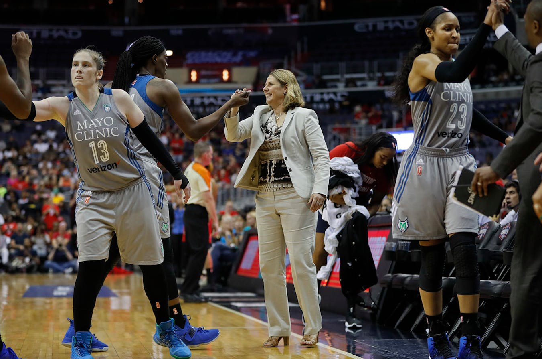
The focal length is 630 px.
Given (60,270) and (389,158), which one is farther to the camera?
(60,270)

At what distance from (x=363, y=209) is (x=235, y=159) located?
63.5ft

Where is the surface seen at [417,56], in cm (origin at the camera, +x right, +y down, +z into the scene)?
(91, -76, 389)

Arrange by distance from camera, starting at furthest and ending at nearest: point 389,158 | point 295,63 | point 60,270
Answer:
point 295,63 → point 60,270 → point 389,158

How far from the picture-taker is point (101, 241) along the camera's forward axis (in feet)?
12.4

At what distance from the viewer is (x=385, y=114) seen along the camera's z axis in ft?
83.1

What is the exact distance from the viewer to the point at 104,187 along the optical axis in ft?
12.5

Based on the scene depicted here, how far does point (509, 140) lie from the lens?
3932mm

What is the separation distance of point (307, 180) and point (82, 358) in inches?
77.5

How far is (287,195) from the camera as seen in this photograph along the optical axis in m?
4.61

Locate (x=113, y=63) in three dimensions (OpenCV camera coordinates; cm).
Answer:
(-810, -594, 3223)

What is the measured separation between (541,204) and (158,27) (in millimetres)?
30444

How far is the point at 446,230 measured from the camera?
371 cm

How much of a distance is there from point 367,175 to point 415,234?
6.92 ft

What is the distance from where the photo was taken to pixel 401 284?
5.45 meters

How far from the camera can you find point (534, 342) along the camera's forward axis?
8.67 feet

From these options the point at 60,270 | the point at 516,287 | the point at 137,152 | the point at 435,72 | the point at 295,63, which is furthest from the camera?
the point at 295,63

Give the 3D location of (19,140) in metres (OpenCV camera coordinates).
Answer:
(-10.40, -1.61, 25.90)

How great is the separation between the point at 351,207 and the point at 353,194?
117 mm

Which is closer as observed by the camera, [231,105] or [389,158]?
[231,105]

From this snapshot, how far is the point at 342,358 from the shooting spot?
164 inches

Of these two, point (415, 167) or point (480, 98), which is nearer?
point (415, 167)

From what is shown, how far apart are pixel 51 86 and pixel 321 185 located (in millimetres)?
25658
